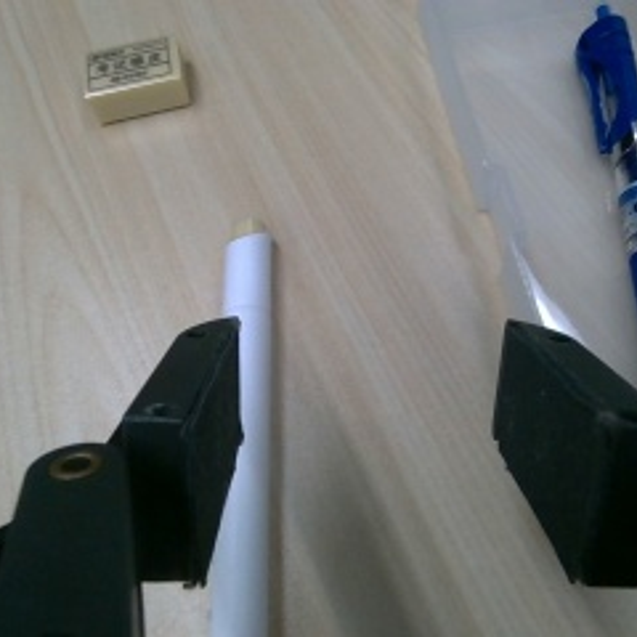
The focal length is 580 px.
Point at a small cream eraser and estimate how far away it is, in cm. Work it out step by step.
Position in the image: (136, 72)
Edge pixels: (87, 90), (185, 68)
Apparent size = sqrt((185 - 87)^2 + (90 - 68)^2) = 100 px
Real size ≈ 3.2 cm
Distance = focal length * real size / apparent size = 580 * 3.2 / 100 = 18.6 cm
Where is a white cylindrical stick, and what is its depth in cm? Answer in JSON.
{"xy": [240, 564], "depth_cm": 12.4}
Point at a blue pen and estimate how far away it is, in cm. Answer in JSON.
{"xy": [603, 51], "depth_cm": 17.6}
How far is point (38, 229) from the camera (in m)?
0.18
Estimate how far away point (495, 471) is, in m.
0.14
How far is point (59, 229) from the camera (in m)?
0.18
